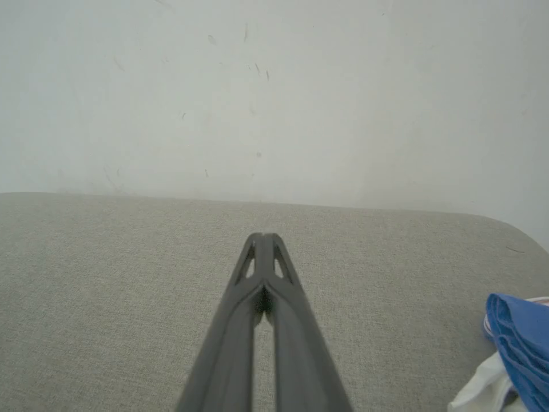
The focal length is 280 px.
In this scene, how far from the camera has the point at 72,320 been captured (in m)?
0.263

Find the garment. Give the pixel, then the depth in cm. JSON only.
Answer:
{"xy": [546, 355], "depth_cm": 17.0}

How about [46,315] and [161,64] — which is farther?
[161,64]

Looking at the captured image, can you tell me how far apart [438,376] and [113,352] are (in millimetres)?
268

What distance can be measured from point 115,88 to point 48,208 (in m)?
0.271

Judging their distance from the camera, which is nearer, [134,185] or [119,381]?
[119,381]

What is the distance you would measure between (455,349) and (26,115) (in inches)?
35.81

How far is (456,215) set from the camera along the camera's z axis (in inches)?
18.75

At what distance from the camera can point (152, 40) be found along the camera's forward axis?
50.8 cm

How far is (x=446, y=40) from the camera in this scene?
441mm

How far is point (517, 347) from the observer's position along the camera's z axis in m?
0.180

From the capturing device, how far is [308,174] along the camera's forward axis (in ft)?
1.964

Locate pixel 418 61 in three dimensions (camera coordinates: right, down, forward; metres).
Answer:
(0.234, -0.236, 0.462)

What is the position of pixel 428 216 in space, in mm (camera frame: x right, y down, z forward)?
(247, 17, 461)

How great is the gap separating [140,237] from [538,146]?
2.233 feet

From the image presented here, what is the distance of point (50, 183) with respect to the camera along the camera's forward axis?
28.91 inches

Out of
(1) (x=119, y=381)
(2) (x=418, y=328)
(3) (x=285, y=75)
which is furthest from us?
(3) (x=285, y=75)

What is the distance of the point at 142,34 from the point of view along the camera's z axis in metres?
0.505
